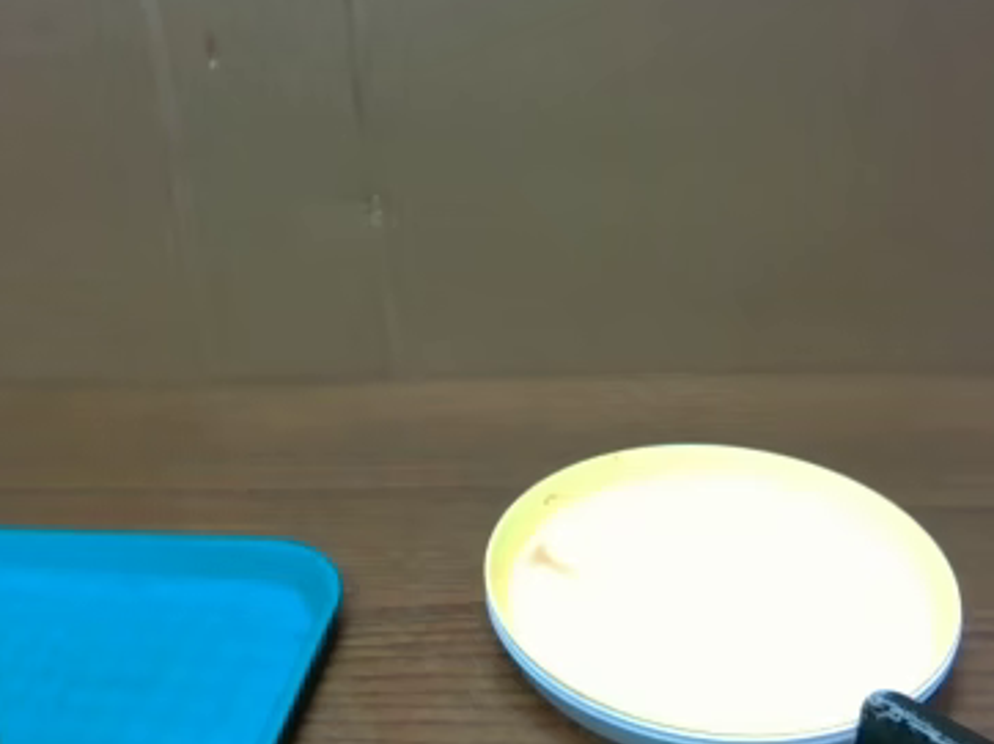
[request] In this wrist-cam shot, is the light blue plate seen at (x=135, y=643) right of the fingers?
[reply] No.
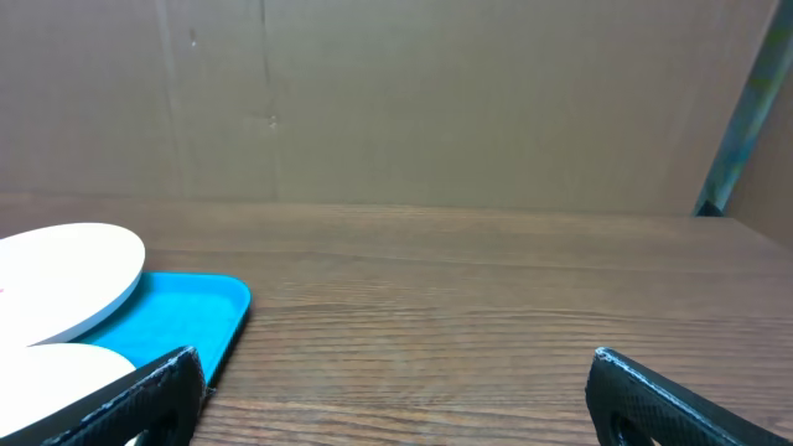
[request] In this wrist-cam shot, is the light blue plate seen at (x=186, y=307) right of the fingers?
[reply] No.
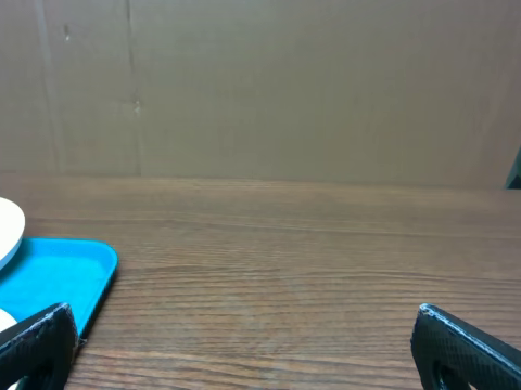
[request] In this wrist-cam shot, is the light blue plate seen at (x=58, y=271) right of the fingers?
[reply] No.
